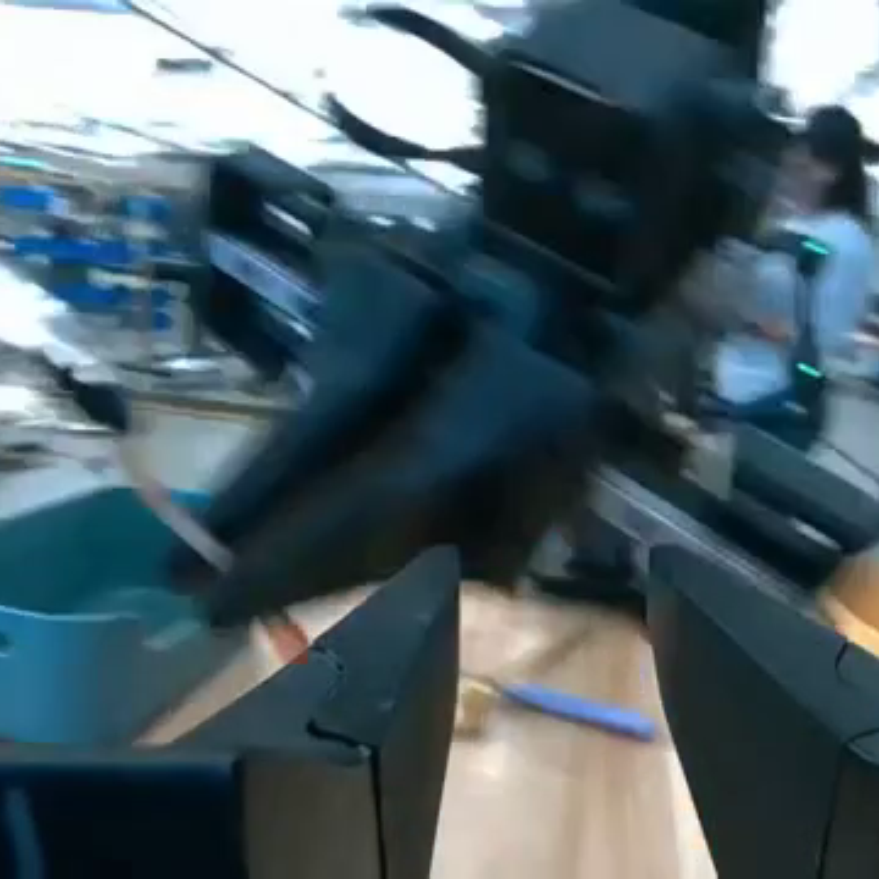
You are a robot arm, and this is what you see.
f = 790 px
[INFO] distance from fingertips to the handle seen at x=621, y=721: 15.0 inches
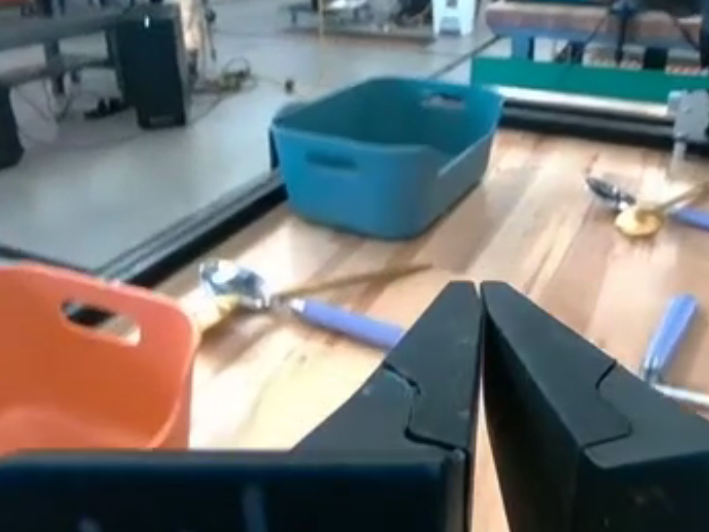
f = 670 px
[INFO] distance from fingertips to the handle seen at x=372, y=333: 11.7 inches
